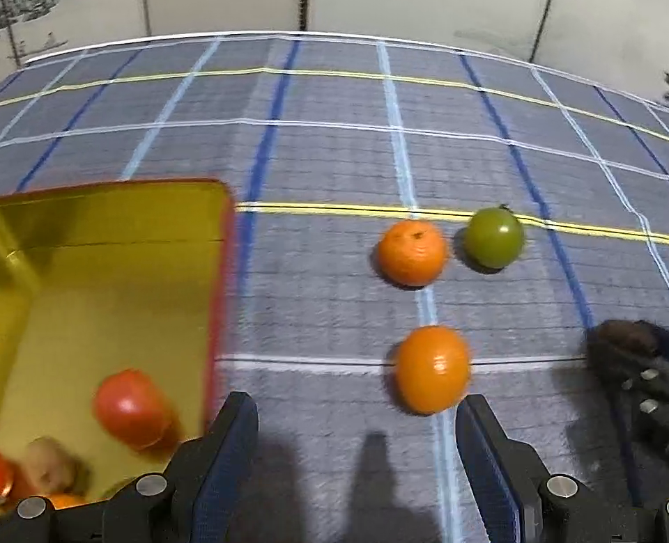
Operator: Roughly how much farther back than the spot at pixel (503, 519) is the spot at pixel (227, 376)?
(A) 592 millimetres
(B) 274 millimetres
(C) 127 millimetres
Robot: (C)
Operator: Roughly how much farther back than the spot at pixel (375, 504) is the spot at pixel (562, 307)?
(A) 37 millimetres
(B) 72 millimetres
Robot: (B)
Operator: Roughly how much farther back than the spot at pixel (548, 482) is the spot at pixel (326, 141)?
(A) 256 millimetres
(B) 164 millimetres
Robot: (A)
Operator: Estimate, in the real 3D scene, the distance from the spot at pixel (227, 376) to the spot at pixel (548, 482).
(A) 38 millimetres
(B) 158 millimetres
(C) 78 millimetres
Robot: (B)
